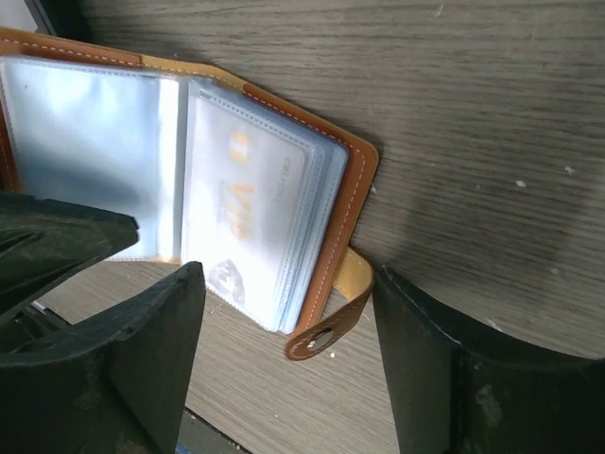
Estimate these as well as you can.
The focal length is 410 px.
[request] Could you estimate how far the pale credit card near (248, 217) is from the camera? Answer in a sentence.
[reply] It's about 16.2 centimeters away.
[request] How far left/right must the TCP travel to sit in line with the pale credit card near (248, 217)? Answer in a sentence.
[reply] It's 1.6 centimeters left.
